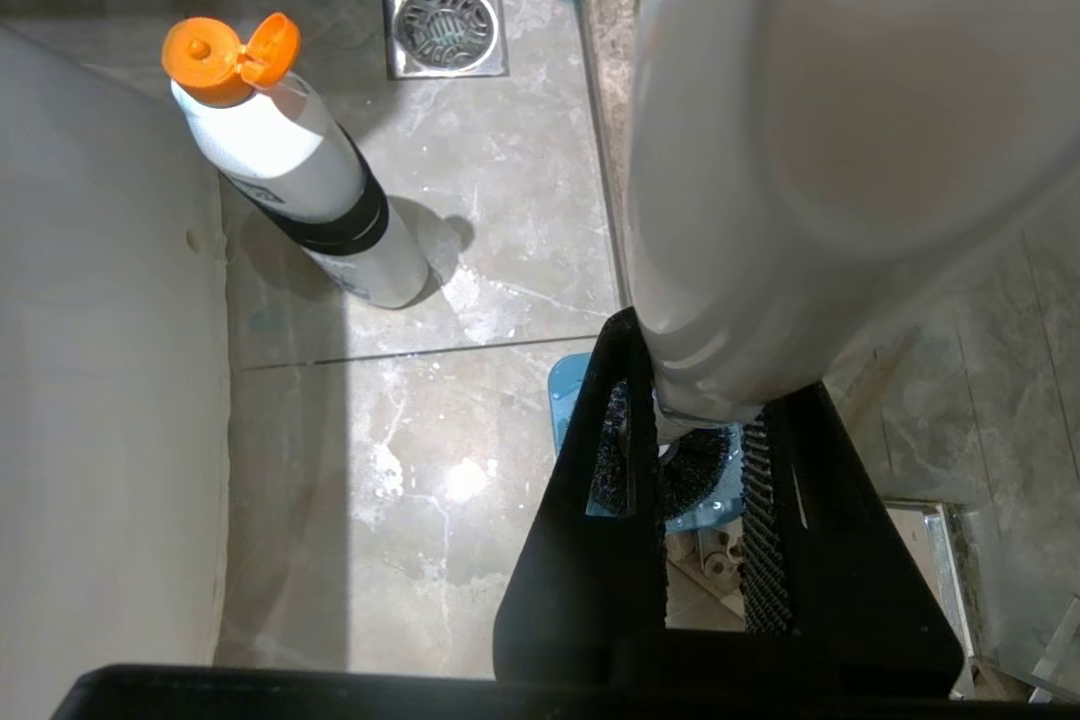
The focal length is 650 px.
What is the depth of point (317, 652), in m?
0.463
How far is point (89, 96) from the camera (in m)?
0.372
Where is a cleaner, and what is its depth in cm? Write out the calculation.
Pixel: (271, 138)
Edges: (241, 191), (345, 134)
Apparent size = sqrt((345 - 241)^2 + (191 - 134)^2) = 119 px
Actual size ≈ 5.6 cm
Distance = focal length * actual size / apparent size = 650 * 5.6 / 119 = 30.6 cm
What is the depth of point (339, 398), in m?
0.496
